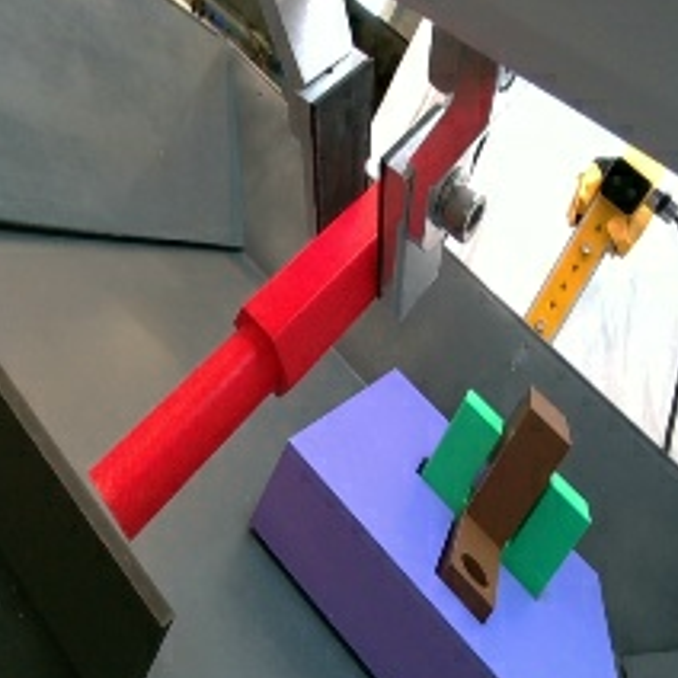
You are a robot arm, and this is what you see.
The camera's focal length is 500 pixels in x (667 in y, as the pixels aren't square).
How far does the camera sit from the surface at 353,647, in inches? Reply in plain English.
The camera is separated from the surface at 353,647 by 10.9in.

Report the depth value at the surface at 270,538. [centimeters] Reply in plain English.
The surface at 270,538 is at a depth of 29.4cm.

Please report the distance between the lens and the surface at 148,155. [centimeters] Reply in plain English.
From the viewpoint of this photo, the surface at 148,155 is 49.1cm away.

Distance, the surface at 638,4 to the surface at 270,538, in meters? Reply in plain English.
Measured point to point, the surface at 638,4 and the surface at 270,538 are 0.275m apart.

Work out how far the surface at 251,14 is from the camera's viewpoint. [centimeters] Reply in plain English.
From where the picture was taken, the surface at 251,14 is about 299.0cm away.

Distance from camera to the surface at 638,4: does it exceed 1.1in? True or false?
true

